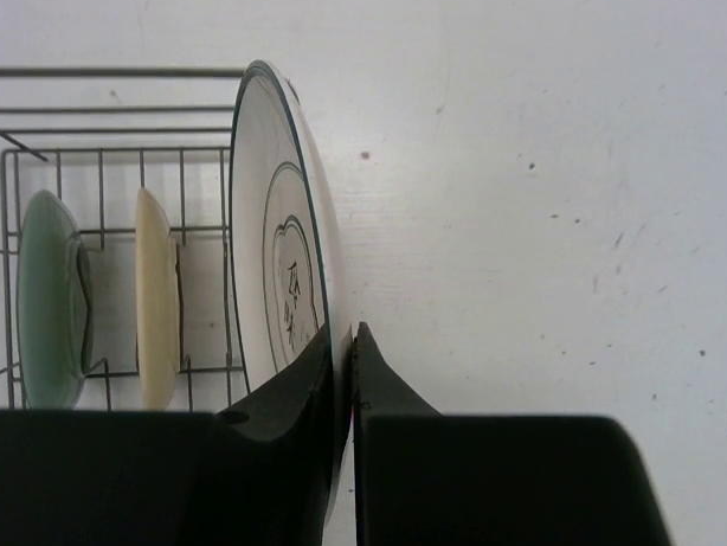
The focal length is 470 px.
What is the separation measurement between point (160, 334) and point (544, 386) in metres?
0.313

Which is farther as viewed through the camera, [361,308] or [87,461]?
[361,308]

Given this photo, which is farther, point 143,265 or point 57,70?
point 57,70

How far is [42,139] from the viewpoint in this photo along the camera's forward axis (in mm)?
368

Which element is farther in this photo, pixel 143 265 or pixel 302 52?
pixel 302 52

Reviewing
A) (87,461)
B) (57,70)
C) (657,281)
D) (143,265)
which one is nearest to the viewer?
(87,461)

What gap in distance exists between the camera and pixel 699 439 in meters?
0.412

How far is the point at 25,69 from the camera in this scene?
366 millimetres

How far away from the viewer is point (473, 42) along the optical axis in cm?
39.5

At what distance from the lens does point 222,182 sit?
377 mm

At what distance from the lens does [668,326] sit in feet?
1.344

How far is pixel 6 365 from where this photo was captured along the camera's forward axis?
36.6 cm

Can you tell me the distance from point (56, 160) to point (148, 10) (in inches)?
5.57

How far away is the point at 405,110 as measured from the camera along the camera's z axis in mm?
390

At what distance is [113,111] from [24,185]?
91 millimetres

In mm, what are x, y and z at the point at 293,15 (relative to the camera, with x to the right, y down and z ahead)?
(-58, -211, 382)

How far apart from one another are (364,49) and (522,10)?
0.142m

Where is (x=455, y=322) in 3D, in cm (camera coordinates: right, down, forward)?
(7.8, 4.2, 39.4)

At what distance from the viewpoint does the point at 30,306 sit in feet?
0.774

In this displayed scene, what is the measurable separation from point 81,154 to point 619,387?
0.496 meters

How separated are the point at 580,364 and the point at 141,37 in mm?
458

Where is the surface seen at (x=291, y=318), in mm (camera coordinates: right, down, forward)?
(-32, 20, 211)

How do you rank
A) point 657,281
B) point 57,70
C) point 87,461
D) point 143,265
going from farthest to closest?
point 657,281 → point 57,70 → point 143,265 → point 87,461
